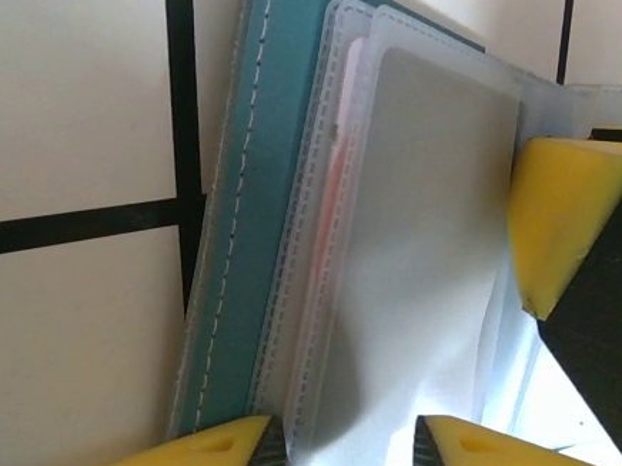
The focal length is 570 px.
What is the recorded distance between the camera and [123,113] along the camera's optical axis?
7.5 cm

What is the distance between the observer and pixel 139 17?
0.073m

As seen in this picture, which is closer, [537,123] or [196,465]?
[196,465]

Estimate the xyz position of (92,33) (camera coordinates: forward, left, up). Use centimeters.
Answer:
(7.0, 2.7, 2.4)

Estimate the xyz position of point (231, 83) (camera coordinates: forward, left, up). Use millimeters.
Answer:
(76, 10, 20)

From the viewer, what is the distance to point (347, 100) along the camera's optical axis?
0.272 ft

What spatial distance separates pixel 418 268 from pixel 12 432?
0.068 metres

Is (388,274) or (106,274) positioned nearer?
(106,274)

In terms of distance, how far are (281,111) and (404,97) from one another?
0.023 meters

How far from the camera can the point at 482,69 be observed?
103 mm

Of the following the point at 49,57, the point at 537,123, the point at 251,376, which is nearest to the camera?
the point at 49,57

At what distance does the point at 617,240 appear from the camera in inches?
3.42

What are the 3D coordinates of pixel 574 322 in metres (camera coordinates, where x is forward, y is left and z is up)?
(0.094, -0.045, -0.015)

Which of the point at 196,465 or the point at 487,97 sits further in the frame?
the point at 487,97

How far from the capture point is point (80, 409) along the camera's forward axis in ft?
0.262

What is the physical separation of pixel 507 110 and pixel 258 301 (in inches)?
2.55

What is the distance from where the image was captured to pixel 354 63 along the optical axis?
0.268ft

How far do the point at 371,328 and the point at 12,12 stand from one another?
7.0 cm

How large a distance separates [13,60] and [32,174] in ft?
0.043

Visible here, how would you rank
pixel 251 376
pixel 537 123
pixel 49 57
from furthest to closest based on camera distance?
pixel 537 123, pixel 251 376, pixel 49 57

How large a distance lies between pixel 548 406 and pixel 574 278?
0.294ft

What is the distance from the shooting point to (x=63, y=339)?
0.251 feet

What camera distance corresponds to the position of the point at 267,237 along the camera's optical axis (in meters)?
0.084
